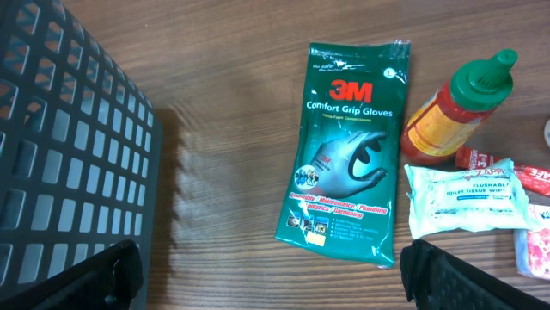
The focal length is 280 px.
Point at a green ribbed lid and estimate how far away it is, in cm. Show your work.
Location: (482, 83)
Edges: (478, 59), (496, 107)
Apparent size = sqrt((496 - 478)^2 + (107 - 59)^2) = 51 px
True size ≈ 3.9 cm
Distance = focal length * true size / apparent size = 280 * 3.9 / 51 = 21.4 cm
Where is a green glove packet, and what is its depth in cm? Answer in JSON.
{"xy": [339, 202], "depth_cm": 33.7}
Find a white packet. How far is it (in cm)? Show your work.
Location: (474, 201)
Edges: (472, 170), (476, 231)
Apparent size = sqrt((476 - 472)^2 + (231 - 170)^2) = 61 px
True size ≈ 6.6 cm
Distance = focal length * true size / apparent size = 280 * 6.6 / 61 = 30.3 cm
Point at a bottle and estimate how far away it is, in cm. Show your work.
Location: (442, 125)
Edges: (443, 87), (481, 122)
Apparent size = sqrt((481 - 443)^2 + (122 - 87)^2) = 52 px
True size ≈ 4.5 cm
Distance = focal length * true size / apparent size = 280 * 4.5 / 52 = 24.2 cm
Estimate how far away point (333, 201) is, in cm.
33.8
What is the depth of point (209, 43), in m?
0.474
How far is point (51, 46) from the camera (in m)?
0.233
